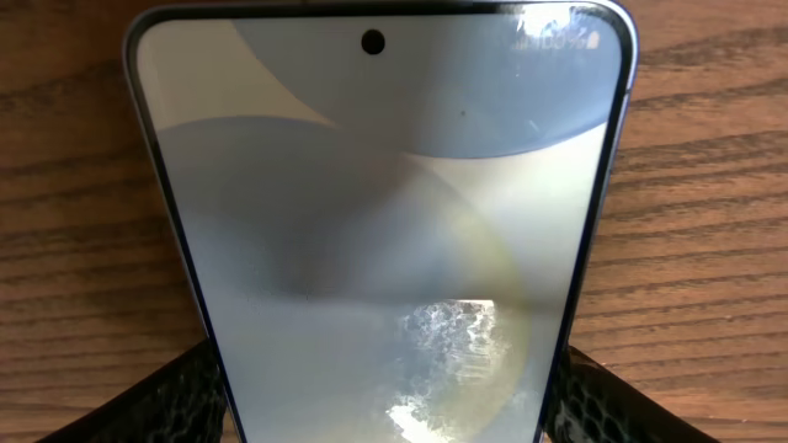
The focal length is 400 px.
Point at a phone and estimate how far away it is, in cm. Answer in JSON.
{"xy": [382, 135], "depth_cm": 6.4}
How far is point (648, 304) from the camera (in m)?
0.10
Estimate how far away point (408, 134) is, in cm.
6.3
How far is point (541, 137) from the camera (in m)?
0.06
